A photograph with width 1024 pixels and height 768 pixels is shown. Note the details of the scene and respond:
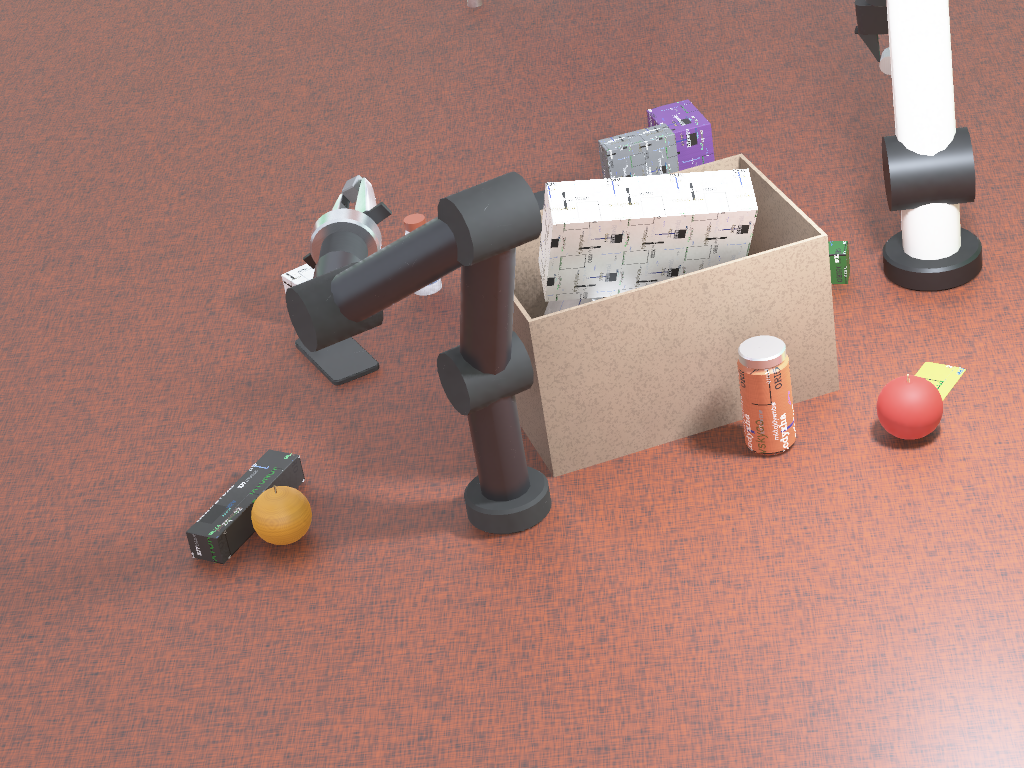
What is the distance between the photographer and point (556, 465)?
103.92 inches

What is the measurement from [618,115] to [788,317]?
93.0 centimetres

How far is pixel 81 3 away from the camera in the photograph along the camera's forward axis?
4.279 m

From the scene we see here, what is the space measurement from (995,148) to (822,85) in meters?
0.368

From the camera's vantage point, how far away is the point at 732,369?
8.708ft

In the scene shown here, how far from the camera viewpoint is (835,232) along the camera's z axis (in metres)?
3.062

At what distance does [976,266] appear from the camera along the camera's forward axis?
289.2 cm

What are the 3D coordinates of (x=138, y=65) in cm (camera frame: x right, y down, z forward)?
(-67.9, -57.9, 396.3)

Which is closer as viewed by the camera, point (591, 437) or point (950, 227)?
point (591, 437)

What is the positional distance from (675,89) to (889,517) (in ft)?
4.086

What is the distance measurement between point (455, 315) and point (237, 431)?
1.200 feet

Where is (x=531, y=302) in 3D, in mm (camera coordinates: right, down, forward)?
(25, -105, 2822)

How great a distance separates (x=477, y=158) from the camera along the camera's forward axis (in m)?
3.431

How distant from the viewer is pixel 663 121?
3.070 metres

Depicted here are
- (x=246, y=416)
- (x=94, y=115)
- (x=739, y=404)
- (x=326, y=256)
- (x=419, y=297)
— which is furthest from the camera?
(x=94, y=115)

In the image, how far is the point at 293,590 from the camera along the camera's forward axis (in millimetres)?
2527

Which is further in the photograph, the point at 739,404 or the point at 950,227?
the point at 950,227
